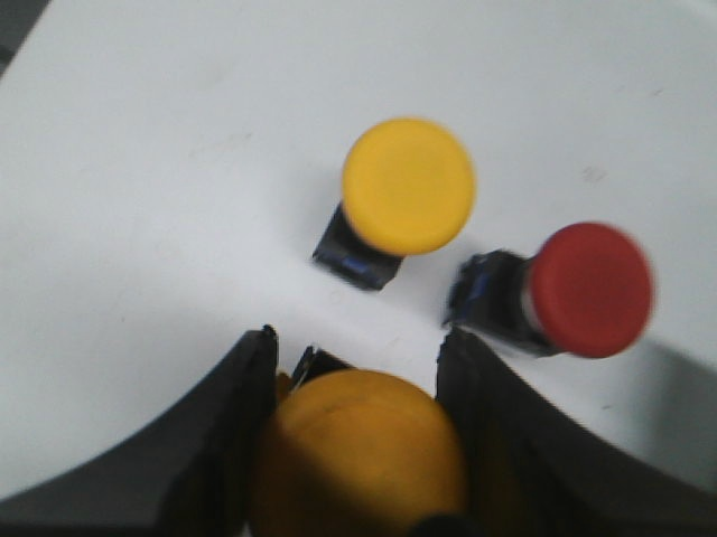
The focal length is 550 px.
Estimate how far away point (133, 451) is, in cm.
7.4
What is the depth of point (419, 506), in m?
0.096
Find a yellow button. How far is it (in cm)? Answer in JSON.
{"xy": [409, 178], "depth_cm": 15.1}
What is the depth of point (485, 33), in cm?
25.2
